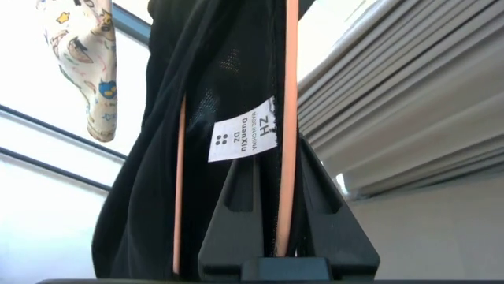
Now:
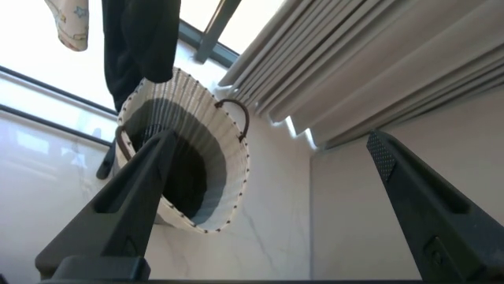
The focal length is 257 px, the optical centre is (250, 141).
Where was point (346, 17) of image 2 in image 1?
[387, 72]
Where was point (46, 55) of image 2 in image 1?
[85, 105]
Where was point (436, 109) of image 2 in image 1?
[493, 171]
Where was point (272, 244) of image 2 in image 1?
out of view
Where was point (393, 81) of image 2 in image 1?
[440, 138]
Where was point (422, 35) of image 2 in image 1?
[478, 94]
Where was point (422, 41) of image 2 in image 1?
[477, 101]
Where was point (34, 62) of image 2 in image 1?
[73, 113]
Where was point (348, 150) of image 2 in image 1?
[385, 203]
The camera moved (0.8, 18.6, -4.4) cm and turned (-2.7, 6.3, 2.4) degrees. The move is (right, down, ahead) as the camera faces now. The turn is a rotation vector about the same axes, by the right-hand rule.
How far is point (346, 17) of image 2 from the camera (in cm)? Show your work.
Same point in image 1: (387, 72)
Lens distortion: small
With the camera's turn undone = (387, 72) rotated by (2.7, -6.3, -2.4) degrees = (351, 58)
Disparity in y = 58 - 17 = 41 px
Pixels from centre = 58 - 141 = -83 px
Depth = (focal length · move down - pixels from centre · move ahead) / disparity = (257 · 18.6 - (-83) · (-4.4)) / 41 = (4780.2 - 365.2) / 41 = 4415 / 41 = 107.7 cm
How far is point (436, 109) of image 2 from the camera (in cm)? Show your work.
Same point in image 1: (493, 171)
Lens distortion: too large to triangulate
Depth by eye ≈ 120.3 cm
